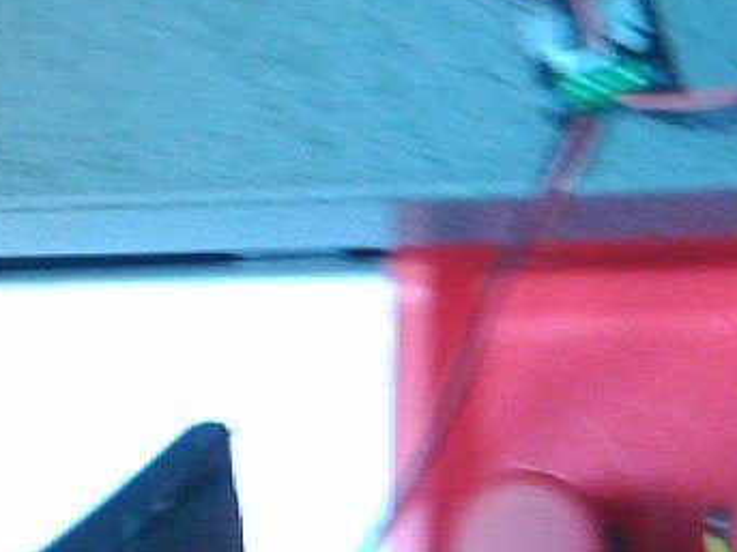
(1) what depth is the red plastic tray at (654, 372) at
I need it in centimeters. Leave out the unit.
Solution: 34.0
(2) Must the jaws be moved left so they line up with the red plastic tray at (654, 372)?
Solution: no
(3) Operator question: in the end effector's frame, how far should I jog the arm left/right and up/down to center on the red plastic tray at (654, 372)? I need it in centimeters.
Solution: right by 4.2; down by 10.0
